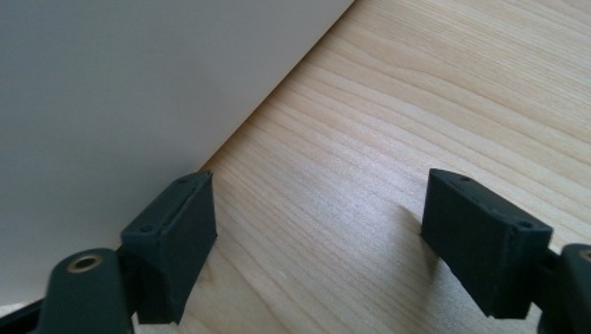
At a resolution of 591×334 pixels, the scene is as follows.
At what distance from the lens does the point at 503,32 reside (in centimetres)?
18.5

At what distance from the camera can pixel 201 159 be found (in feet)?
0.465

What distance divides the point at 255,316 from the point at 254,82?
107 millimetres

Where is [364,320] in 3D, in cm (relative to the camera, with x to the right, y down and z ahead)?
(2.9, 6.4, 12.5)

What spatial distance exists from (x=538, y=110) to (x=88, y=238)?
8.40 inches

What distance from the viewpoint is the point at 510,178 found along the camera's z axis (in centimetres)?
14.4

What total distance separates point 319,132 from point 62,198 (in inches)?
4.49

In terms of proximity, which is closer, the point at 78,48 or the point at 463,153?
the point at 78,48

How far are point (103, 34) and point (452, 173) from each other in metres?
0.115

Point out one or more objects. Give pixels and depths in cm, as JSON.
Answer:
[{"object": "bin wall", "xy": [140, 84], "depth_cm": 10.3}]

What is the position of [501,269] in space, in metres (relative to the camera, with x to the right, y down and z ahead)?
(0.049, 0.024, 0.071)

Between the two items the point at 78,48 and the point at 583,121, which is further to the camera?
the point at 583,121

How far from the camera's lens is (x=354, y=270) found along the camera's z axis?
13.3 cm

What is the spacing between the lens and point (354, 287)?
0.429 ft

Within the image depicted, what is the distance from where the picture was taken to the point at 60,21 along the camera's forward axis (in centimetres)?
7.8

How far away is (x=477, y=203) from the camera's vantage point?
0.078 metres

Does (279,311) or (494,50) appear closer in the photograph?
(279,311)

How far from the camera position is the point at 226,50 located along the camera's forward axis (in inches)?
4.93
